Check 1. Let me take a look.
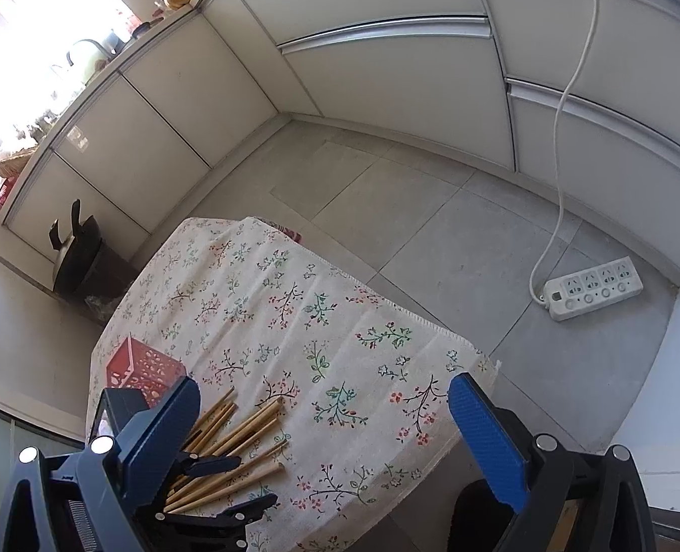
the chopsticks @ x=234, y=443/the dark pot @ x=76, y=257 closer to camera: chopsticks
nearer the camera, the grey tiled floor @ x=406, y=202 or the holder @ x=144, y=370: holder
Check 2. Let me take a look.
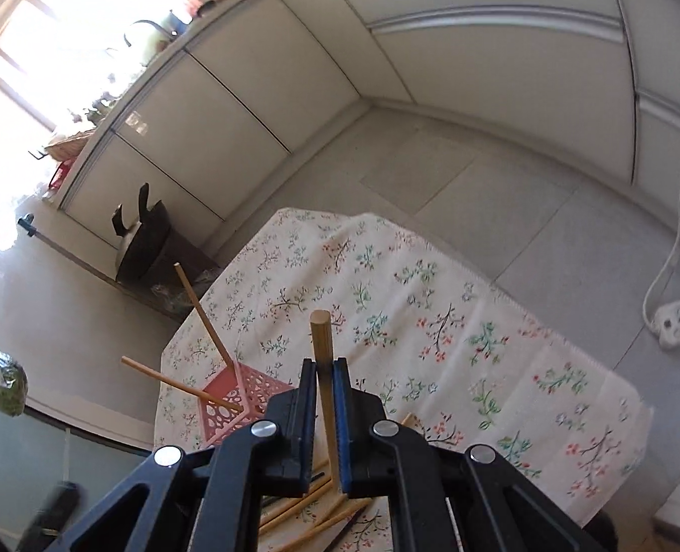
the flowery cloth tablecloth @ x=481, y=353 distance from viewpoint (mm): 263
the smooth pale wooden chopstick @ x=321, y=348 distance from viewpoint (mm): 115
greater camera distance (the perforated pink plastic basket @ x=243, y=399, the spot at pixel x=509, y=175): spot at pixel x=509, y=175
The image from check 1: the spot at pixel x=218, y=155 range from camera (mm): 1241
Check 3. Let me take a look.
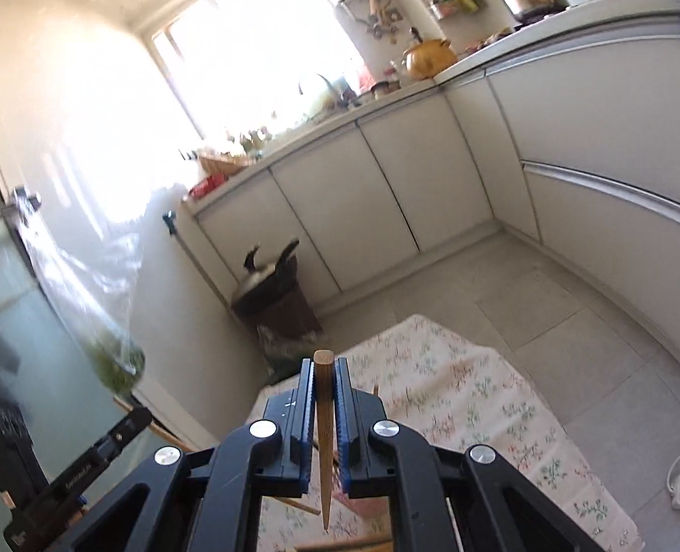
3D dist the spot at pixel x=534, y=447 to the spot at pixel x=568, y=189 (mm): 696
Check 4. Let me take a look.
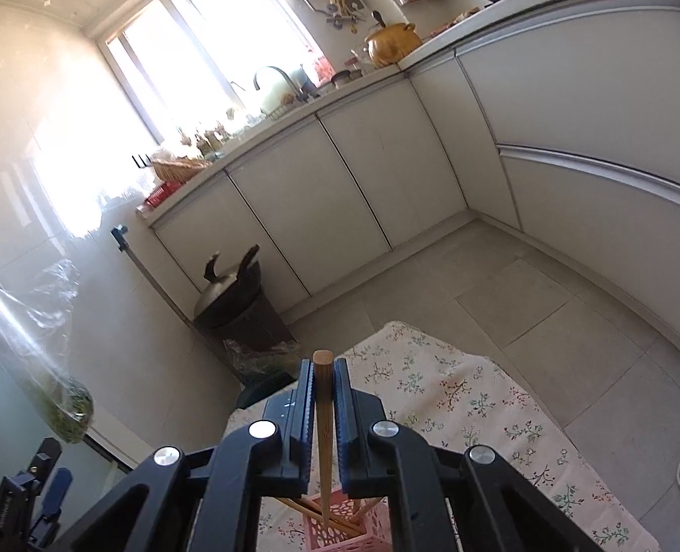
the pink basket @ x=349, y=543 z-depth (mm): 222
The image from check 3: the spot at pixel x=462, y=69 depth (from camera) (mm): 807
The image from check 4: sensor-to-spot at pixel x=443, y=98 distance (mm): 916
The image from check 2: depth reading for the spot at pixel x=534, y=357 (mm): 231
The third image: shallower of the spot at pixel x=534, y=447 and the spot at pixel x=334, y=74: spot at pixel x=534, y=447
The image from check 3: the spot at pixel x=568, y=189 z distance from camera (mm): 664
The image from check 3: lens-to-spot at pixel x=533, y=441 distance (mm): 322
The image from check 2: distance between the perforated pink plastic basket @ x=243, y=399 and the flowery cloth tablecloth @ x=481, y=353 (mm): 228
